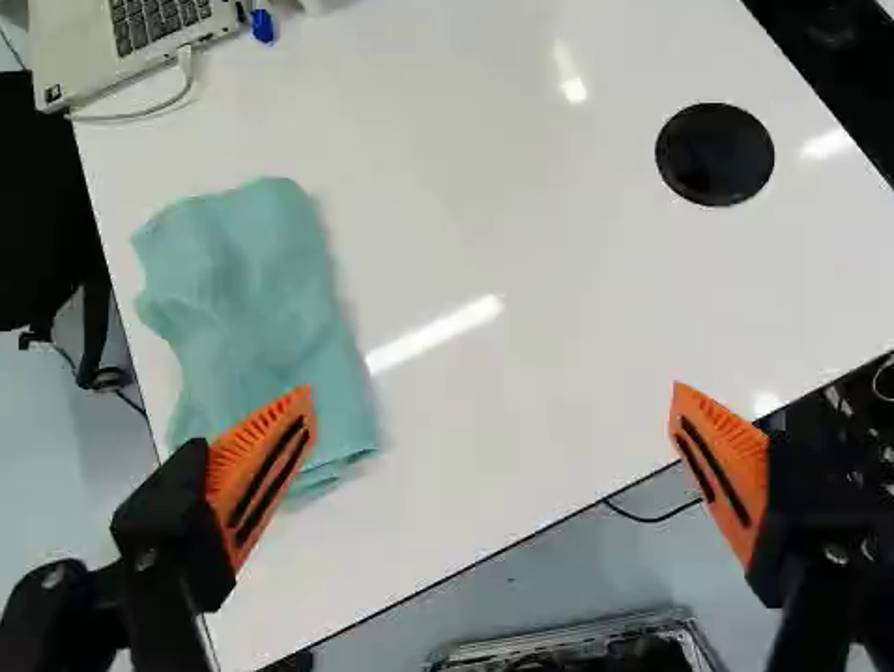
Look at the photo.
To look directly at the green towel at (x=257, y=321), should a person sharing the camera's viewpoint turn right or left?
left

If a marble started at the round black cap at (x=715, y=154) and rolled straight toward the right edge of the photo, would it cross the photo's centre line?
no

